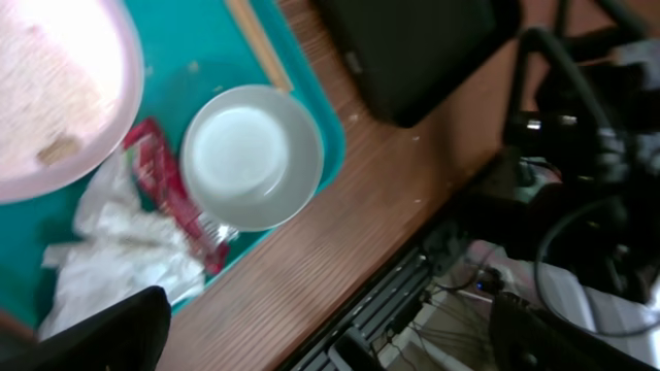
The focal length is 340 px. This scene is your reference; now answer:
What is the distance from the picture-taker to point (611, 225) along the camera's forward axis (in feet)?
0.968

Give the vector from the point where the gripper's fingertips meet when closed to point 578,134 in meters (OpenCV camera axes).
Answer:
(0.167, -0.069, 0.128)

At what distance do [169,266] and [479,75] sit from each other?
459mm

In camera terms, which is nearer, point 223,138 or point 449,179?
point 223,138

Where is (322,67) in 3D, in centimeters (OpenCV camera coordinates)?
(-0.9, -12.5, 35.0)

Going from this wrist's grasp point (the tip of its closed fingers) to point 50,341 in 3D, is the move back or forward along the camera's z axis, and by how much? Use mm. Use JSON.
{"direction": "back", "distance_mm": 33}

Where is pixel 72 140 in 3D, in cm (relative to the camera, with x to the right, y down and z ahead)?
(-19.2, -3.4, 24.6)

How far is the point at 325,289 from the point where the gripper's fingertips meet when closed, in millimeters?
310

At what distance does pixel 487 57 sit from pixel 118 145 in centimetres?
43.2

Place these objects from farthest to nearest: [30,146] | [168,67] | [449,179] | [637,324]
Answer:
1. [449,179]
2. [637,324]
3. [168,67]
4. [30,146]

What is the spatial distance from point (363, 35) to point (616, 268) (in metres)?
0.340

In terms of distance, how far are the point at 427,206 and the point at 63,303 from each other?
1.302 feet

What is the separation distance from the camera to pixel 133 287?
270 mm

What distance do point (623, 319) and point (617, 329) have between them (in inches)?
0.68

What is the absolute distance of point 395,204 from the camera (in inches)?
16.90

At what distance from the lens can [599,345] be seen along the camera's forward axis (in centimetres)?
6.3

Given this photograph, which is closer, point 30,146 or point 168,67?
point 30,146

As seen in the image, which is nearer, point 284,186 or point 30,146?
point 30,146

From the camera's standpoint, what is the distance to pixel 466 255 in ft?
1.547

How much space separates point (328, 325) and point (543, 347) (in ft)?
1.155

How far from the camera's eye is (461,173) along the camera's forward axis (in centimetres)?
48.7

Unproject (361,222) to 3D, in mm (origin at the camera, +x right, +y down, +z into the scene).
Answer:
(37, 43, 406)

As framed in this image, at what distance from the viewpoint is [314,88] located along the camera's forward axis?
1.086 ft

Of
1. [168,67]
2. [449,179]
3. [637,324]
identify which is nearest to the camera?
[168,67]

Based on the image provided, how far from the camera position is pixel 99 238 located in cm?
24.2

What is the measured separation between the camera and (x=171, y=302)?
288mm

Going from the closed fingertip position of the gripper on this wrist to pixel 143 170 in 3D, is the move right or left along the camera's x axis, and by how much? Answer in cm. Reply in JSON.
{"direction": "left", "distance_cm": 14.8}
